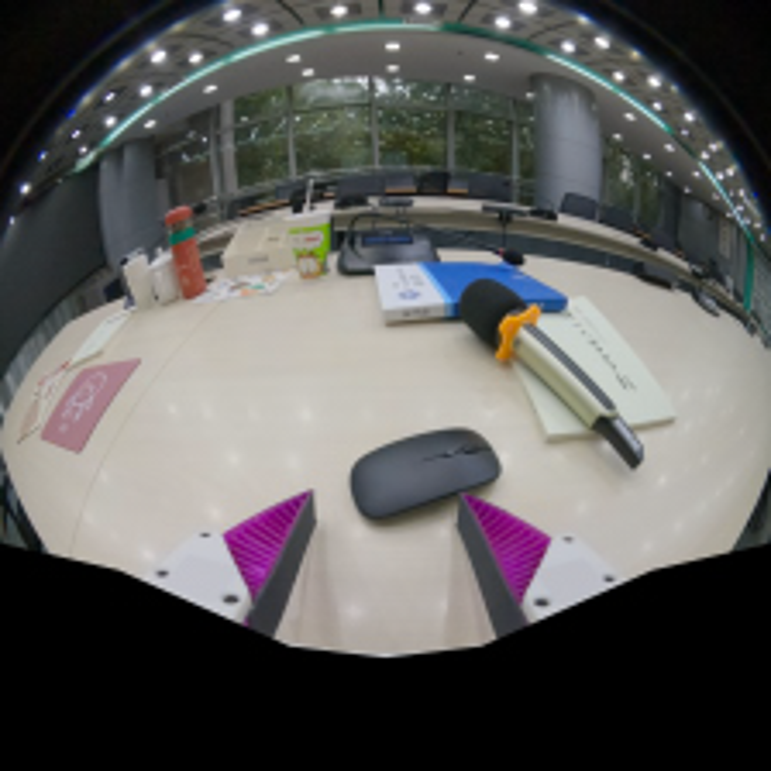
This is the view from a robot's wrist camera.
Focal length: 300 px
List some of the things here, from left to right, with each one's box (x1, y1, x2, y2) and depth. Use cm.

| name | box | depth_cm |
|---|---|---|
| white bottle | [151, 248, 179, 303] | 52.5 |
| red bottle | [165, 207, 207, 299] | 54.5 |
| black conference device | [334, 193, 368, 210] | 152.1 |
| black conference device | [337, 231, 441, 275] | 56.8 |
| black computer mouse | [351, 427, 499, 520] | 19.9 |
| blue and white box | [375, 262, 568, 324] | 42.4 |
| microphone | [458, 279, 644, 468] | 30.2 |
| black conference device | [482, 203, 527, 220] | 140.5 |
| microphone | [492, 248, 527, 265] | 49.7 |
| cream paper notebook | [516, 296, 675, 441] | 36.0 |

